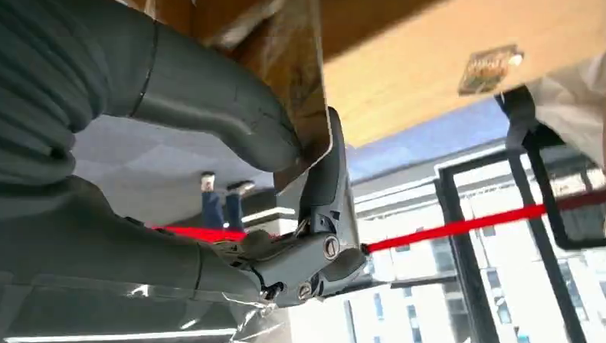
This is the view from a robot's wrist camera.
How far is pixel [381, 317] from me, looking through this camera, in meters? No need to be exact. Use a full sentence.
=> From where the picture was taken, pixel [381, 317] is about 3.55 meters away.
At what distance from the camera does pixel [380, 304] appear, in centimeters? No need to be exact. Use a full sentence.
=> Seen from the camera, pixel [380, 304] lies at a depth of 358 centimeters.
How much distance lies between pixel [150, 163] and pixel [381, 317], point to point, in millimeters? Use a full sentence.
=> From pixel [150, 163] to pixel [381, 317] it is 2786 millimeters.
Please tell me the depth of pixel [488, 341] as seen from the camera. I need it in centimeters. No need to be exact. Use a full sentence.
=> The range from the camera to pixel [488, 341] is 278 centimeters.
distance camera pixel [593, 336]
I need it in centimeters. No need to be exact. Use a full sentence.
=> Along the camera's viewing axis, pixel [593, 336] is 251 centimeters out.
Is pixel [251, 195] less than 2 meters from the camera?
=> no
